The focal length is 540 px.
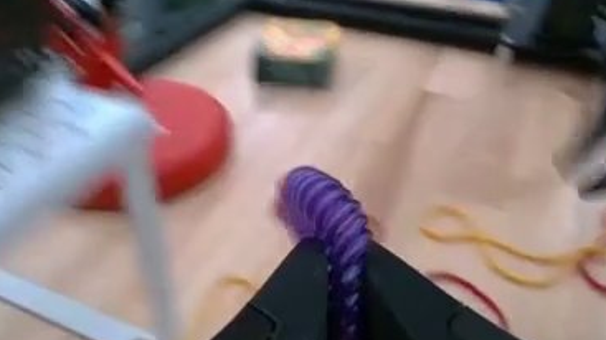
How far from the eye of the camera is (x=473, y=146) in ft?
1.397

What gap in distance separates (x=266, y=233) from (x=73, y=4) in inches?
7.71

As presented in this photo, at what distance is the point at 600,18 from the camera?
0.541 metres

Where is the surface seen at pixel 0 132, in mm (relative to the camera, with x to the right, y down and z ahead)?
(-95, -12, 165)

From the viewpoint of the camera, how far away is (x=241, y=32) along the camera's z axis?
62.1cm

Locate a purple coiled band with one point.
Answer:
(327, 245)

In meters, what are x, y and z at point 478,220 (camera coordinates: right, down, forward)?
(0.114, 0.033, 0.350)

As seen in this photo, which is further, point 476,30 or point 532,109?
point 476,30

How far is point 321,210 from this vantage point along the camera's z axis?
0.106m

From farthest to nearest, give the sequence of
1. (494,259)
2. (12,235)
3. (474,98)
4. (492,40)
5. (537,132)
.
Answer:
(492,40)
(474,98)
(537,132)
(494,259)
(12,235)

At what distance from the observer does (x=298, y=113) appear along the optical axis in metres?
0.465

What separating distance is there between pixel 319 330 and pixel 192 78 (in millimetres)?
475

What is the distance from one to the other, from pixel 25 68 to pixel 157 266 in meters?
0.090

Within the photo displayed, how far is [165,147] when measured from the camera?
0.365 meters

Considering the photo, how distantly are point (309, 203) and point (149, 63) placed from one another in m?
0.457

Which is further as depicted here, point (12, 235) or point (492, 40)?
point (492, 40)

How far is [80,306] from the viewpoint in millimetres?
281

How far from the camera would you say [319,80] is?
500 mm
